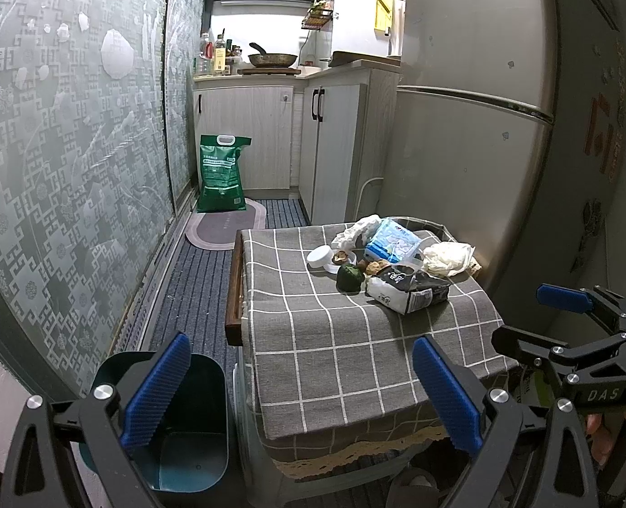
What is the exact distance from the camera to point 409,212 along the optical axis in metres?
0.55

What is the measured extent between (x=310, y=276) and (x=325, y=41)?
1590 mm

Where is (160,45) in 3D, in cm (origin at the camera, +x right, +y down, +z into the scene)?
(-53.2, -75.4, 66.8)

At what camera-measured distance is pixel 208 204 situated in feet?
4.58

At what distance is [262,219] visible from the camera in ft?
4.61

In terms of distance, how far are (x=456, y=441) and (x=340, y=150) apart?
0.79 metres

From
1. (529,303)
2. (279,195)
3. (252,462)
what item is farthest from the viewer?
(279,195)

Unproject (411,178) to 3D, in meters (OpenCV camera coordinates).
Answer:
(0.202, -0.154, 0.526)

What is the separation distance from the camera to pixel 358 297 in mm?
284

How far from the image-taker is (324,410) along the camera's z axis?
0.19 metres

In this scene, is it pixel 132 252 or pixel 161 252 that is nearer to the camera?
pixel 132 252

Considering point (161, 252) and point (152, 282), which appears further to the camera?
point (161, 252)

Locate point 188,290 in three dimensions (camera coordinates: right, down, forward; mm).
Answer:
(-439, 128, 907)

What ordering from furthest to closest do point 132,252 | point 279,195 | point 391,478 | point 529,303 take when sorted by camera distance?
point 279,195 > point 132,252 > point 391,478 > point 529,303

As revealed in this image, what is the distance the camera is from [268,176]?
154.8 cm

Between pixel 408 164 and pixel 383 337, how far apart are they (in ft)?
1.37

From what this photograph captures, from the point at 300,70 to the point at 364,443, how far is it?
164.6cm

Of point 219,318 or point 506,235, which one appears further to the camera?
point 219,318

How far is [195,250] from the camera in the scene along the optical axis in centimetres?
111.2

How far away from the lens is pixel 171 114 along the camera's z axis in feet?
3.45

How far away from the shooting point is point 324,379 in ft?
0.68

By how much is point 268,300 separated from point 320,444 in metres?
0.14

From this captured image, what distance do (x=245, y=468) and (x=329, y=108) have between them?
1009mm
